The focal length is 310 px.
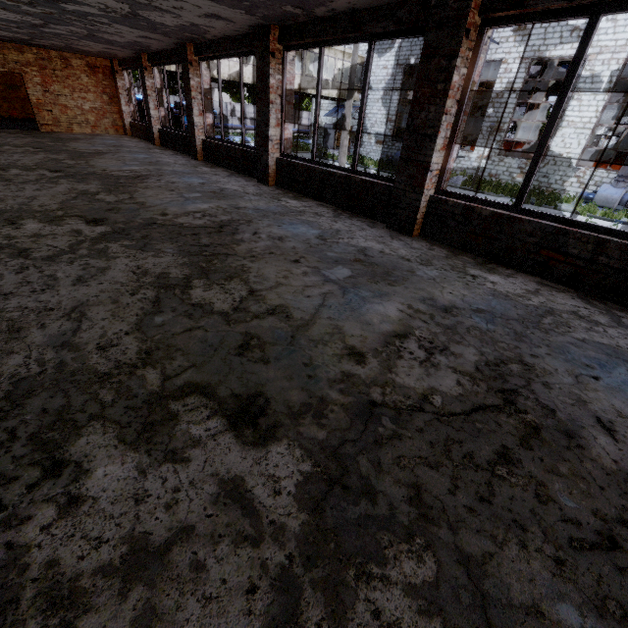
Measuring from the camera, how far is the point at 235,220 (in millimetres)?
5418

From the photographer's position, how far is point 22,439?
5.54 ft

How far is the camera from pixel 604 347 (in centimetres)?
297

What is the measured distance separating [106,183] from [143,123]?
10.9 metres

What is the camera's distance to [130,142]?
14.0 m

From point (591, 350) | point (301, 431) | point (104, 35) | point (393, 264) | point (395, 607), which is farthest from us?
point (104, 35)

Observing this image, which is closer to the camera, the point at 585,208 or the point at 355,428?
the point at 355,428

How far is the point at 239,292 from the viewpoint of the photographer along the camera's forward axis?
3260 millimetres

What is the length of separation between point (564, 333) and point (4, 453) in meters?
4.40

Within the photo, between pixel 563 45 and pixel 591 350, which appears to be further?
pixel 563 45

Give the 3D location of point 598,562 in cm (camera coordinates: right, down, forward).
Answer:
(129, 113, 142)

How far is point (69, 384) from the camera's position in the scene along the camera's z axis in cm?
204

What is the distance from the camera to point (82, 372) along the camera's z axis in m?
2.13

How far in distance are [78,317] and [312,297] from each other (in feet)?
6.85

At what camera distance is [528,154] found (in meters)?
22.0

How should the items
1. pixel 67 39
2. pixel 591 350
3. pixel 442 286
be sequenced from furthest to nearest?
pixel 67 39, pixel 442 286, pixel 591 350

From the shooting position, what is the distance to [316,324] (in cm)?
288

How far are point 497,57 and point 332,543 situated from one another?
2725 centimetres

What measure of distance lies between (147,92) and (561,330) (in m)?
16.3

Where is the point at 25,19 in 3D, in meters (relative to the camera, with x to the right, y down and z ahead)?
(-7.78, -7.94, 8.45)

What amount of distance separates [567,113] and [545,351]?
22662 millimetres

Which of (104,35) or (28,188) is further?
(104,35)

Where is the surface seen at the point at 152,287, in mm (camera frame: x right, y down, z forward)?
(-1640, -264, 3189)
